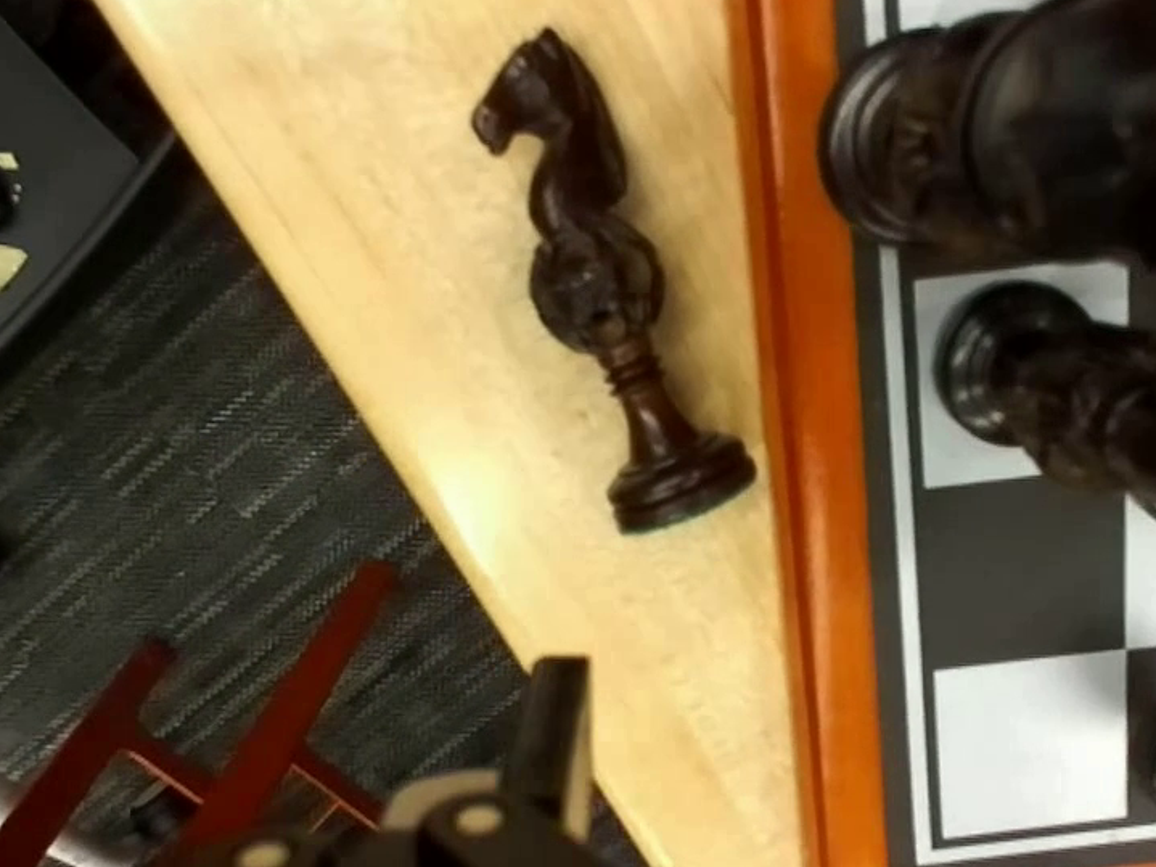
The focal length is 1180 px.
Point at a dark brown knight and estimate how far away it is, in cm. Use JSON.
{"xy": [605, 283], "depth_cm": 21.3}
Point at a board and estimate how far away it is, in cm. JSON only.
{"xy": [815, 526], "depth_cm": 24.3}
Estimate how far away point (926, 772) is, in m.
0.26
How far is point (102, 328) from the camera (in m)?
1.20
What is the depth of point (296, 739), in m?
0.98
